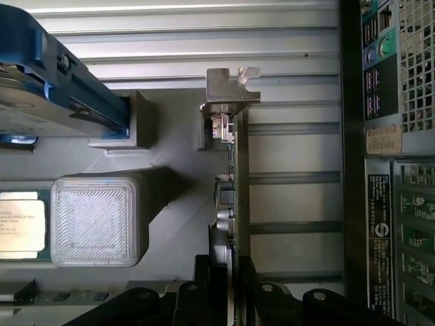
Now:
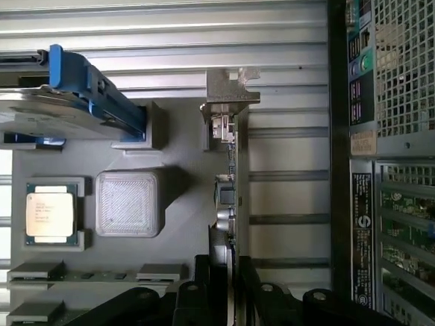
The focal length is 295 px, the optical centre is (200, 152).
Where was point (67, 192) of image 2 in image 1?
[38, 198]
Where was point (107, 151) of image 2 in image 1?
[86, 150]
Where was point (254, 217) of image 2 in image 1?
[255, 225]
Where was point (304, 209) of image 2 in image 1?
[312, 215]
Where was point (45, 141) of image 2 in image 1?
[13, 139]
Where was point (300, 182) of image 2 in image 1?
[307, 185]
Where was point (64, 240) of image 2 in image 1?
[34, 255]
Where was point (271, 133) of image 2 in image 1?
[275, 129]
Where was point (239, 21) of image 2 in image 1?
[238, 2]
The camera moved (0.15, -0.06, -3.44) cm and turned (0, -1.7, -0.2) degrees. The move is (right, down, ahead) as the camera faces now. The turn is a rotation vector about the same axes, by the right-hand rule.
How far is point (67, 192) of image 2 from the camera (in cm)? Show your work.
Match in image 1: (38, 198)
Lens distortion: small
With the camera's turn undone = (38, 198) rotated by (0, 1.7, 0.2) degrees = (49, 197)
Disparity in x = 49 − 67 = -18 px
Pixels from centre = 49 − 200 = -151 px
Depth = (focal length × move right − pixels from centre × move ahead) / disparity = (295 × 0.15 − (-151) × (-3.44)) / (-18) = (44.25 − 519.44) / (-18) = -475.19 / (-18) = 26.4 cm
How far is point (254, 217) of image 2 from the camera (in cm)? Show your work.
Match in image 1: (255, 225)
Lens distortion: small
With the camera's turn undone = (255, 225) rotated by (0, 1.7, 0.2) degrees = (264, 226)
Disparity in x = 264 − 254 = 10 px
Pixels from centre = 264 − 200 = 64 px
Depth = (focal length × move right − pixels from centre × move ahead) / disparity = (295 × 0.15 − 64 × (-3.44)) / 10 = (44.25 − (-220.16)) / 10 = 264.41 / 10 = 26.4 cm
